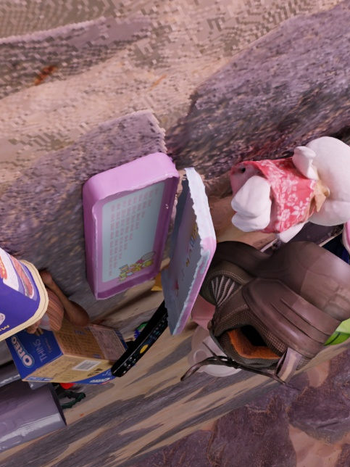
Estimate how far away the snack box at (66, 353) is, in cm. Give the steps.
Edges: (6, 344), (127, 347)
Physical size ≈ 13.9 cm
Apparent size = √((127 - 6)² + (347 - 344)²) = 121 px
Focal length ≈ 660 px
Depth = focal length × physical size / apparent size = 660 × 13.9 / 121 = 75.8 cm
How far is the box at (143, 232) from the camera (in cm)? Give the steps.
Edges: (171, 161), (171, 333)
Physical size ≈ 14.8 cm
Apparent size = 333 - 161 = 172 px
Depth = focal length × physical size / apparent size = 660 × 14.8 / 172 = 56.8 cm
